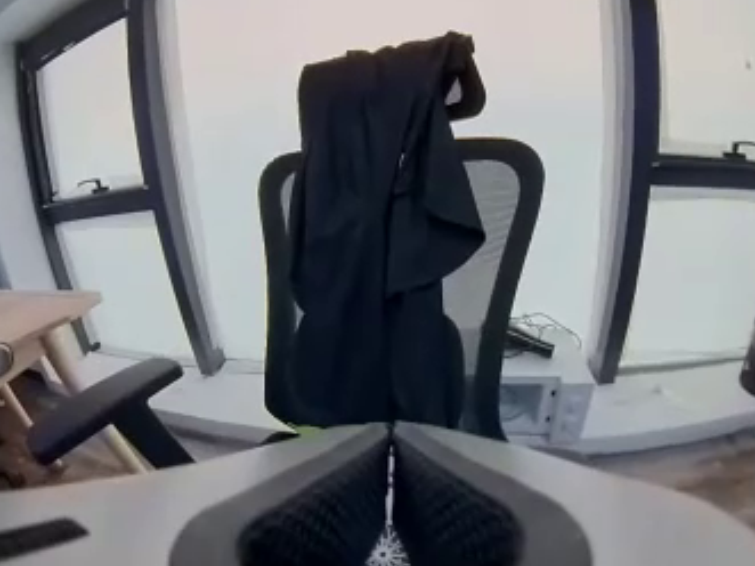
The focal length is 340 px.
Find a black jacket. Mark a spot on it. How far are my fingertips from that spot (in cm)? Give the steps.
Where the fingertips would meet: at (366, 416), depth ≈ 10.7 cm
Black jacket: at (379, 222), depth ≈ 53.9 cm
Ahead = object depth - fingertip depth = 53.9 - 10.7 = 43.2 cm
Right of the fingertips ≈ -0.5 cm
Down from the fingertips ≈ -10.4 cm
Straight-line distance = √(ahead² + right² + down²) = √(43.2² + (-0.5)² + (-10.4)²) = 44.4 cm
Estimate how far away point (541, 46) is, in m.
0.90
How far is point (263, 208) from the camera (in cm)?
64.0
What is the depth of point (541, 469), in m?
0.07
